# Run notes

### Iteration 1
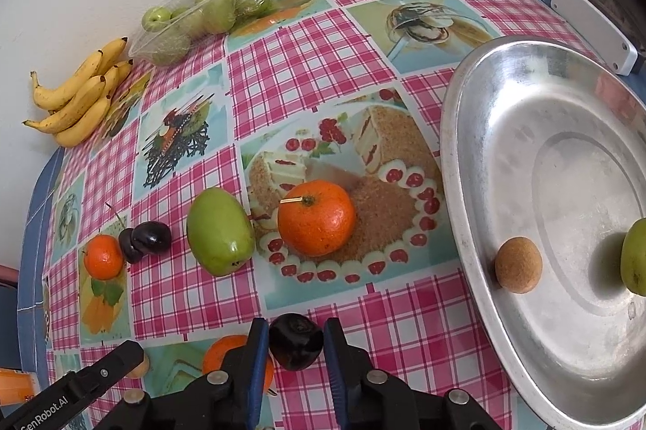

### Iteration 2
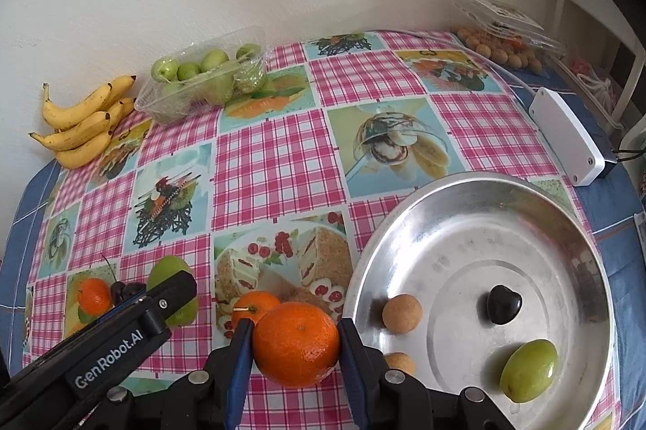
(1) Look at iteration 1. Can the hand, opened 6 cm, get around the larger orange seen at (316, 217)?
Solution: Yes.
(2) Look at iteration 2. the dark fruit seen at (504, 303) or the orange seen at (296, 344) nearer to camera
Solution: Going with the orange.
